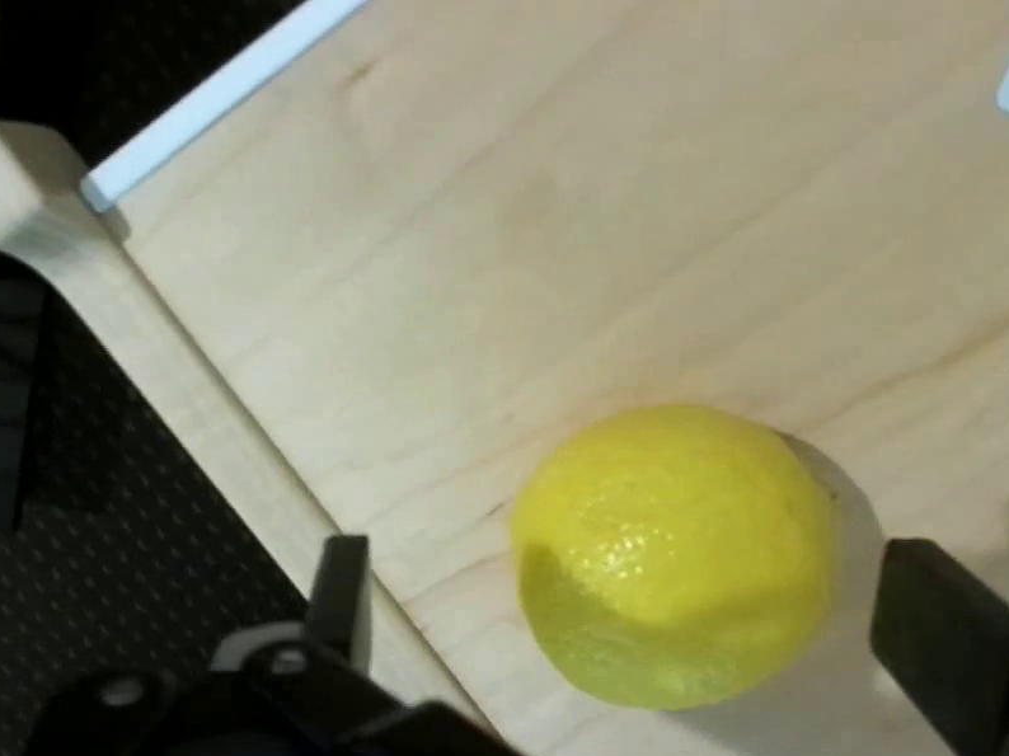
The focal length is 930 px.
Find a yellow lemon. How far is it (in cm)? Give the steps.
Location: (672, 519)
Edge pixels: (519, 578), (832, 533)
Span in the image = sqrt((832 - 519)**2 + (578 - 533)**2) = 316 px
Real span ~ 6.9 cm
Distance = focal length * real span / span in the image = 930 * 6.9 / 316 = 20.3 cm
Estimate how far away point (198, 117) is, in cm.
21.8
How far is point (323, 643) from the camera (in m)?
0.122
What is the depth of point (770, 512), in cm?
20.0
